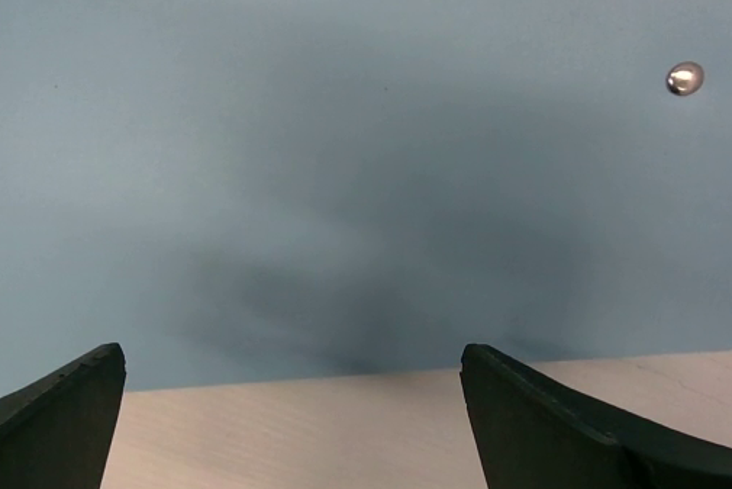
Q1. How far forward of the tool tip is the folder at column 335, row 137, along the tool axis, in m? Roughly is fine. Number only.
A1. 0.06

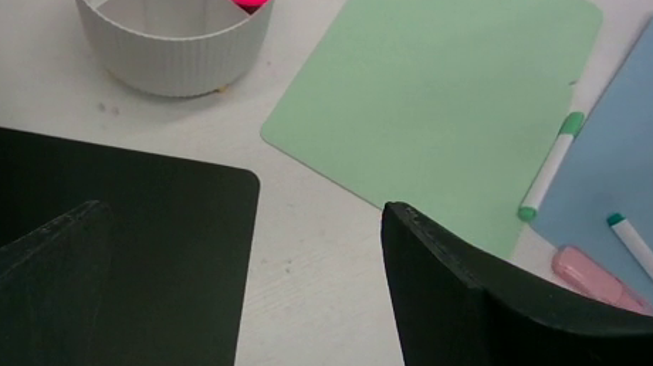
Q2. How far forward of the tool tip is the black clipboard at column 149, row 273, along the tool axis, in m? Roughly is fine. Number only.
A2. 0.09

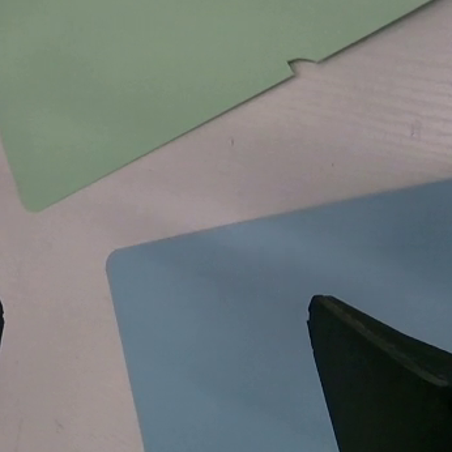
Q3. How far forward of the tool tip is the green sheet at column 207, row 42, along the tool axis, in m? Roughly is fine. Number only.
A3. 0.17

